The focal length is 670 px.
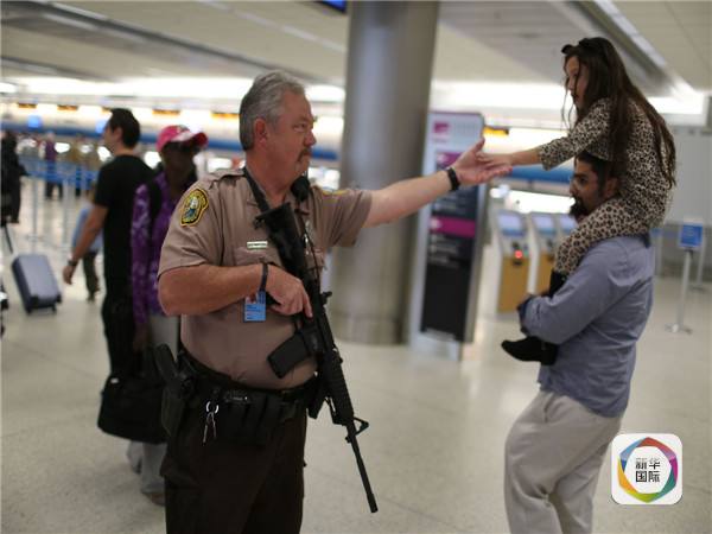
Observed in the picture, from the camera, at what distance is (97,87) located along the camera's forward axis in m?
25.2

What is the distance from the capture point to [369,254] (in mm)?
6035

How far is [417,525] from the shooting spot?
9.80 ft

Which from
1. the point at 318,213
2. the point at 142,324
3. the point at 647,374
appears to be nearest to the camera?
the point at 318,213

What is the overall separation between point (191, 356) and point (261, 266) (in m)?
0.35

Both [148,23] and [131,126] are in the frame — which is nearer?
[131,126]

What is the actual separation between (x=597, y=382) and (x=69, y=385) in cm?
354

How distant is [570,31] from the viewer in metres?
8.86

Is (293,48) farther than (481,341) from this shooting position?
Yes

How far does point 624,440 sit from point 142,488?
2120mm

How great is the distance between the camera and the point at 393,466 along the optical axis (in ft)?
11.7

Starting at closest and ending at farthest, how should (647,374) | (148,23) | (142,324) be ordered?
(142,324) → (647,374) → (148,23)

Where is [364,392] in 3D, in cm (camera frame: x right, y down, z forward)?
(6, 89, 474)

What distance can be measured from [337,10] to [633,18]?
11.4 feet

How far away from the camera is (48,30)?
12.5 metres

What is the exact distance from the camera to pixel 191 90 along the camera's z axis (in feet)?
70.9

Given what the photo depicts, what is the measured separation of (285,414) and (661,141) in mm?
1314

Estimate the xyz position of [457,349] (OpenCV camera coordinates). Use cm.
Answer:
(90, 73, 590)

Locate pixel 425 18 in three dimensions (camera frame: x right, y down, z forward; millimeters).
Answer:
(611, -2187, 5867)

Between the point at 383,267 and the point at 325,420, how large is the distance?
2204mm

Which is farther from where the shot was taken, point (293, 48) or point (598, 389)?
point (293, 48)

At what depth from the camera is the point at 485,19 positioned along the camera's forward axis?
8.49 meters

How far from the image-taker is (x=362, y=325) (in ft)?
20.0
